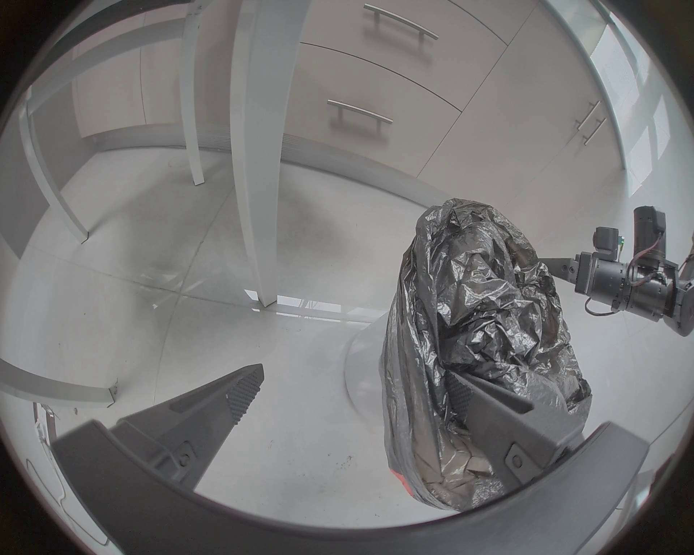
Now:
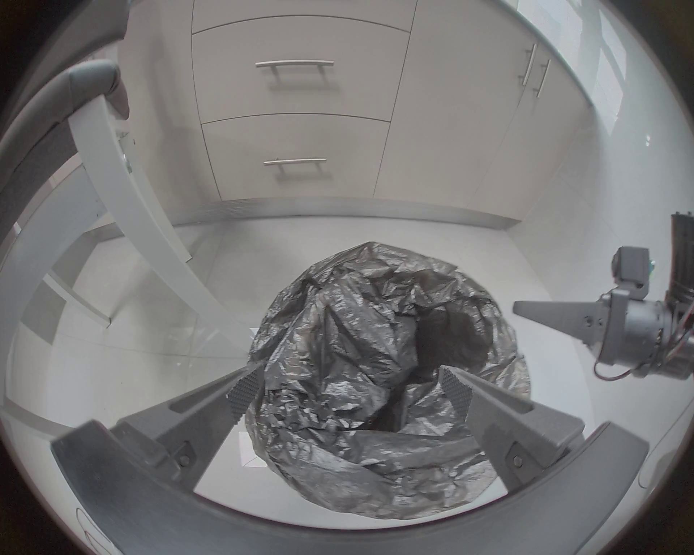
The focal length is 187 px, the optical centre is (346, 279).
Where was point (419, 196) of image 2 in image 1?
[458, 191]
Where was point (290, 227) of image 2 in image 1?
[323, 182]
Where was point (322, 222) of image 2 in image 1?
[356, 186]
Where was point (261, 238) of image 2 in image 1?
[290, 183]
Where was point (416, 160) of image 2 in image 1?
[470, 156]
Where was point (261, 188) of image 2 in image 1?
[310, 128]
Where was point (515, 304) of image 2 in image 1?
hidden
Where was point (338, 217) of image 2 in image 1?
[372, 187]
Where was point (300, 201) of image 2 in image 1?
[340, 157]
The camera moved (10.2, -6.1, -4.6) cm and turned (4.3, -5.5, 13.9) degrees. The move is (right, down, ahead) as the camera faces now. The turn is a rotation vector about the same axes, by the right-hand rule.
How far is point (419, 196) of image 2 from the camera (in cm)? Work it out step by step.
Same point in image 1: (458, 191)
Lens distortion: too large to triangulate
Estimated depth ≈ 55.9 cm
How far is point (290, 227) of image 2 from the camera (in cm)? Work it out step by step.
Same point in image 1: (323, 182)
Lens distortion: too large to triangulate
Estimated depth ≈ 59.1 cm
